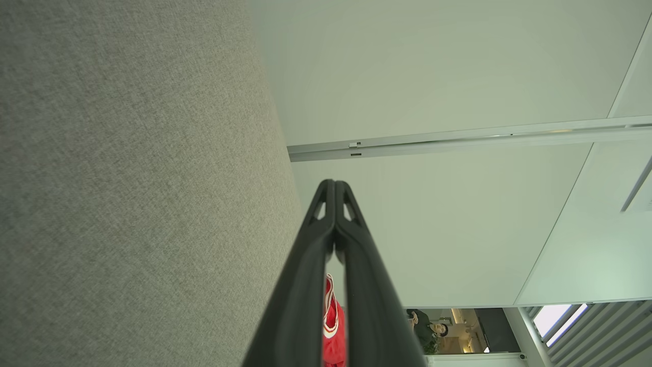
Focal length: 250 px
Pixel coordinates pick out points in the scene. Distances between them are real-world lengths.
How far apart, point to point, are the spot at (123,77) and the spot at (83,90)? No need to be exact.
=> ~3 cm
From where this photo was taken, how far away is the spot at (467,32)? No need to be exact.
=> ~58 cm
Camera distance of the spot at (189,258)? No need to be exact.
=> ~19 cm
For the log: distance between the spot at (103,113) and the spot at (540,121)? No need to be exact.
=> ~93 cm
